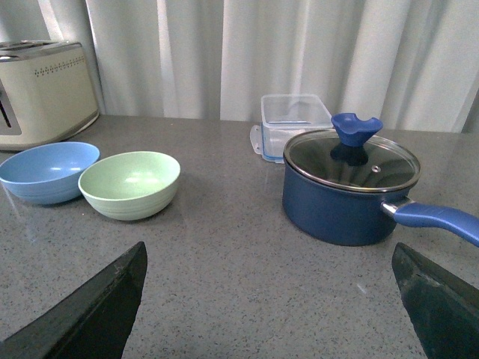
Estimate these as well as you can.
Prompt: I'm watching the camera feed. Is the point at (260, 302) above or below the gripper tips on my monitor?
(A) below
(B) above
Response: A

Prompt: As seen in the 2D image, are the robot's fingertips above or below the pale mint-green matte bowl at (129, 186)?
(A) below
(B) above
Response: A

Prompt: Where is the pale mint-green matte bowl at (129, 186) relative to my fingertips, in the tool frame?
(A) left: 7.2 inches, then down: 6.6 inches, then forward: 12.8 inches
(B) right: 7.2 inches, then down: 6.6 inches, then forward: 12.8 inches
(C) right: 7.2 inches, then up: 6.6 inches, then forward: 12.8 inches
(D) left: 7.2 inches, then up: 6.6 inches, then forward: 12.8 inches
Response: A

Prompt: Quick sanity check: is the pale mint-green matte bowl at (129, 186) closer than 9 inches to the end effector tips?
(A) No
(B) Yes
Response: A

